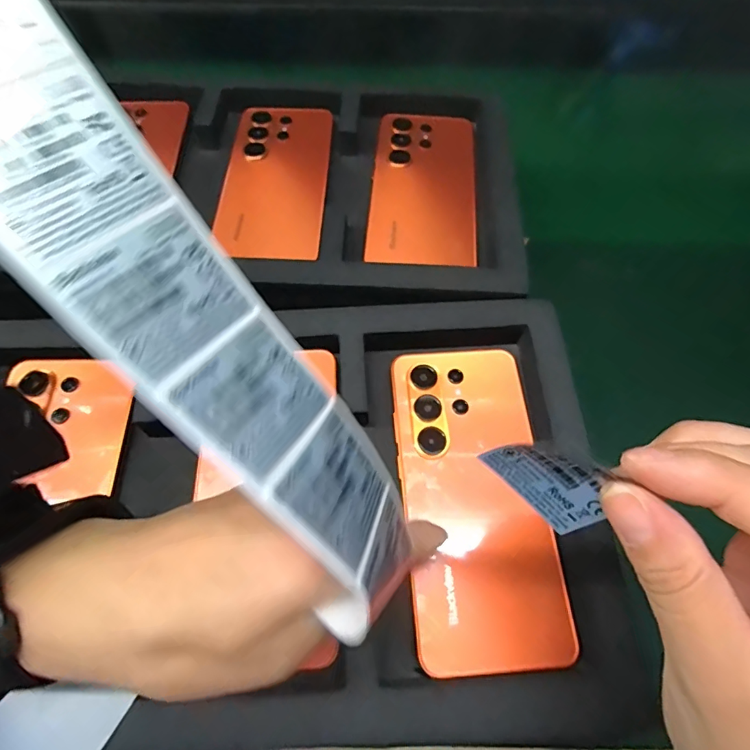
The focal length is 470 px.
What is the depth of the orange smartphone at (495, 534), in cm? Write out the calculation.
Edges: (466, 349), (501, 673)
Actual size across the view ~ 17.8 cm
Size in the image = sqrt((501 - 466)**2 + (673 - 349)**2) = 326 px
Distance from the camera = focal length * actual size / size in the image = 470 * 17.8 / 326 = 25.7 cm
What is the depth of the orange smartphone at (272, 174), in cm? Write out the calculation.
Edges: (272, 107), (272, 259)
Actual size across the view ~ 11.7 cm
Size in the image = 259 - 107 = 152 px
Distance from the camera = focal length * actual size / size in the image = 470 * 11.7 / 152 = 36.2 cm
